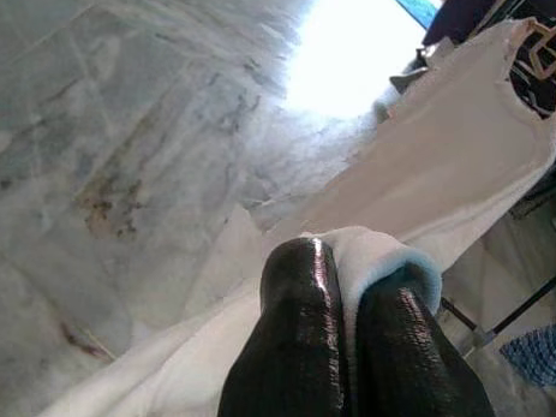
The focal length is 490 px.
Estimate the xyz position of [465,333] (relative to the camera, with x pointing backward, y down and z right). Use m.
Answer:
(-1.309, 0.351, 0.528)

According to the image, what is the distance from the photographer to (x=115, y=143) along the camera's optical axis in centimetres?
114.7

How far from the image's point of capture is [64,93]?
3.813 ft

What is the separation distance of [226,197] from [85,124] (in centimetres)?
36.0

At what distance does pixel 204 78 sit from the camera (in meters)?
1.425

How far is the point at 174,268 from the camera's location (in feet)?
3.397

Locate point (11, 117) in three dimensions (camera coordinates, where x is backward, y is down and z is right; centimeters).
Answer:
(-106.2, -19.2, -56.2)

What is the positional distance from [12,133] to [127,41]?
464 millimetres

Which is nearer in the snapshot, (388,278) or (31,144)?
(388,278)

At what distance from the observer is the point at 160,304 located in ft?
3.201

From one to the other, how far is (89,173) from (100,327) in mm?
349

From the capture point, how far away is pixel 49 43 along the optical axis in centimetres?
122.9

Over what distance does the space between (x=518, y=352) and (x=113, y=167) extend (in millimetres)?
924

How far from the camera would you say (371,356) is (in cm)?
6.4

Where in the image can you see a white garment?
(444, 180)

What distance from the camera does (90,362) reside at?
2.831 ft

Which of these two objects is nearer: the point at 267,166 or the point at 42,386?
the point at 42,386

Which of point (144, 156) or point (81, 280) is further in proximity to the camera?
point (144, 156)
